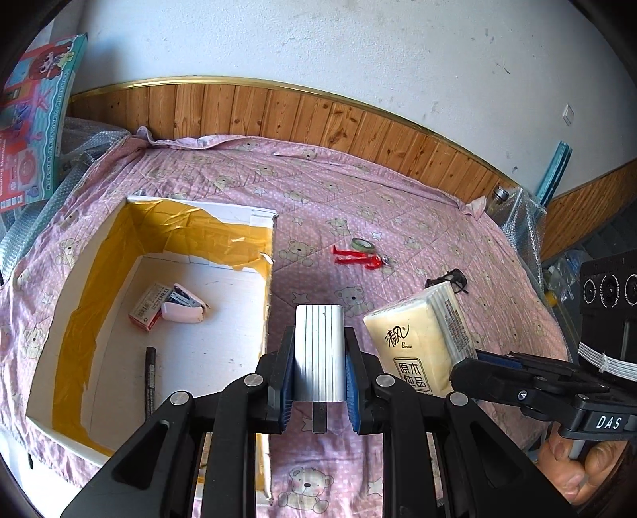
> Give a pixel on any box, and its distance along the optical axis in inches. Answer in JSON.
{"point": [159, 318], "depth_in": 11.0}
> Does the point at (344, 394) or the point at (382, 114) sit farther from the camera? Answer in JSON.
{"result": "point at (382, 114)"}
